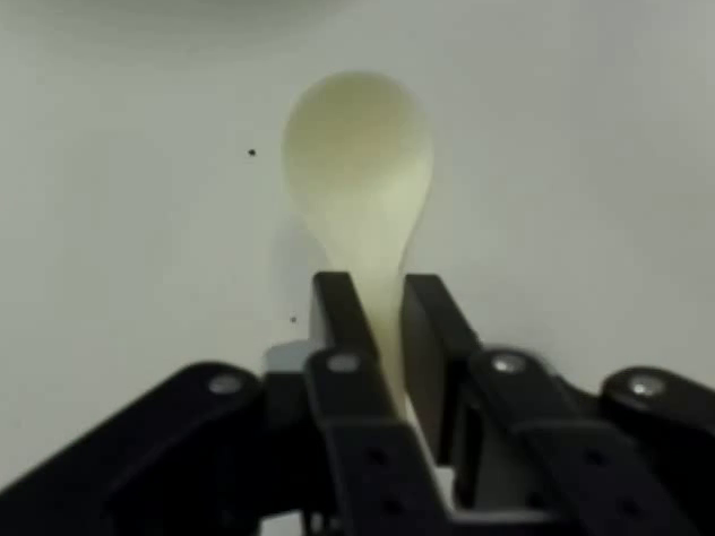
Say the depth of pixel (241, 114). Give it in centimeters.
roughly 25.1 cm
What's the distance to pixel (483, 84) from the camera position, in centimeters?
roughly 26.0 cm
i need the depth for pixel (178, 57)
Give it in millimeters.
roughly 257 mm
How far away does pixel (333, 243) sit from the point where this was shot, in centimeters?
roughly 18.3 cm
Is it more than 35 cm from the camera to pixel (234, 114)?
no
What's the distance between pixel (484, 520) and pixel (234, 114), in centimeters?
roughly 17.7 cm
